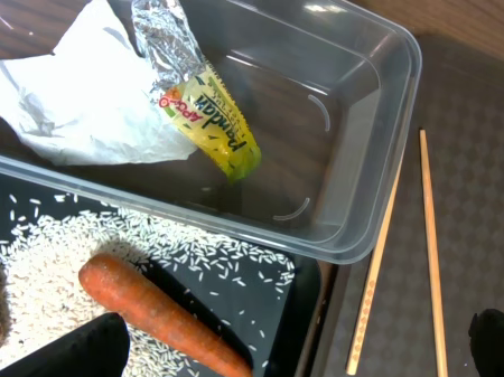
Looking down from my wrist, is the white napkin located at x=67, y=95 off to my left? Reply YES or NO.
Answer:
YES
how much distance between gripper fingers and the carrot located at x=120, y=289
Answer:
16.7 centimeters
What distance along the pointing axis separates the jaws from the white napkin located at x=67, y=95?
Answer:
16.7 centimeters
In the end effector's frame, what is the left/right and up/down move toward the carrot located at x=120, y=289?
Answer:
left: 10.9 centimeters, then down: 7.2 centimeters
